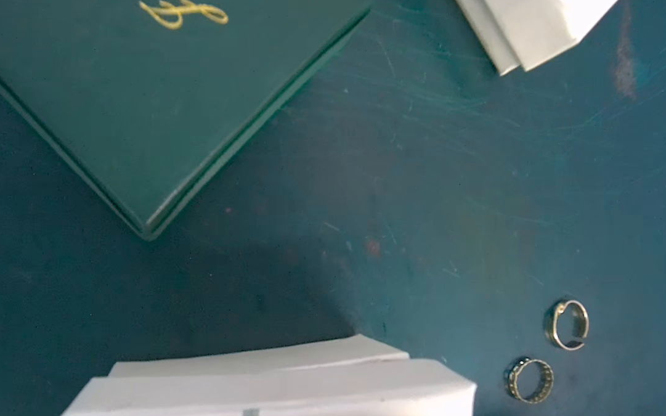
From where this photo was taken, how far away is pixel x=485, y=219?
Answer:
171 mm
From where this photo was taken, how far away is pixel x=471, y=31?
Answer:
172 mm
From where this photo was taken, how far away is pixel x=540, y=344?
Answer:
178 mm
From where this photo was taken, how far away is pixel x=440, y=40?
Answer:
167 mm
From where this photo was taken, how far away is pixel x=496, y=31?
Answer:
161 mm
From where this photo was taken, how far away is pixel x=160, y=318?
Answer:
123 mm
